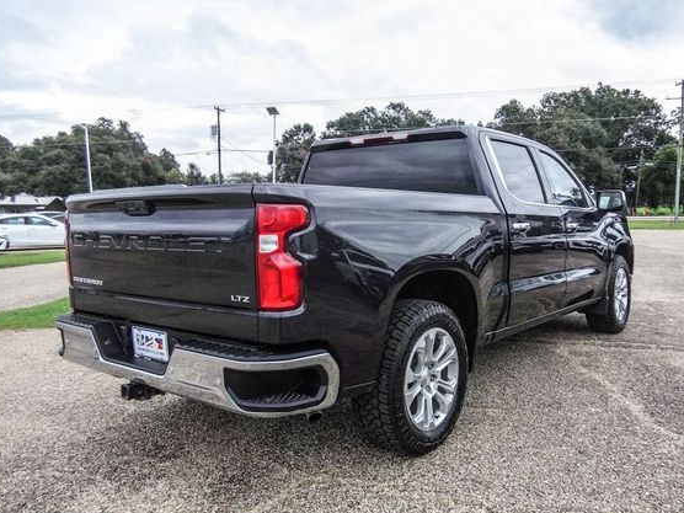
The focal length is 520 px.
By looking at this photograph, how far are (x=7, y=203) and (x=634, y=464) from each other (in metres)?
68.4

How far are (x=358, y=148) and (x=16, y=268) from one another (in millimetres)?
11430

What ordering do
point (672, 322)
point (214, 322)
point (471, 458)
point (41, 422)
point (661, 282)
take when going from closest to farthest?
1. point (214, 322)
2. point (471, 458)
3. point (41, 422)
4. point (672, 322)
5. point (661, 282)

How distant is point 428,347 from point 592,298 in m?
2.70

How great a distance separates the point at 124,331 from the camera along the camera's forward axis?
2790mm

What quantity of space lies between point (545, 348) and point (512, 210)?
187cm

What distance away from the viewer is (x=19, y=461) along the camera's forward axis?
287cm

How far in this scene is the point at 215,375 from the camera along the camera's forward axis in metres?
2.15

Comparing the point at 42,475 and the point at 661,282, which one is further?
the point at 661,282

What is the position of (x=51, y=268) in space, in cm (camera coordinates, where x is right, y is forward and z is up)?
(-670, 1224, -28)

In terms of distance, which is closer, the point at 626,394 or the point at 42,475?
the point at 42,475

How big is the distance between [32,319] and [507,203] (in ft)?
19.3

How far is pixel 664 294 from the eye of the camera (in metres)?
7.52

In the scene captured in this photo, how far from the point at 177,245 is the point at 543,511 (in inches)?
78.7

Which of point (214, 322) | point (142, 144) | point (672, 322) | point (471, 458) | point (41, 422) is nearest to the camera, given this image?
point (214, 322)

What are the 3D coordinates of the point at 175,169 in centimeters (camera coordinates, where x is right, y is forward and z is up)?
(-2482, 7854, 1302)

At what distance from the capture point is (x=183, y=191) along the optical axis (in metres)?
2.38

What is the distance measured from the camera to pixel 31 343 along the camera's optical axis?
5422mm

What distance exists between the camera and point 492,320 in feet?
11.0

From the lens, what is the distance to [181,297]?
2.43 metres

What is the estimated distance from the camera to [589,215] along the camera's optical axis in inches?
184

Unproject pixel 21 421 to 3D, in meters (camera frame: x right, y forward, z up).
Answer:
(-2.06, 3.42, -1.06)

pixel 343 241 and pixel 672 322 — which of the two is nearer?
pixel 343 241
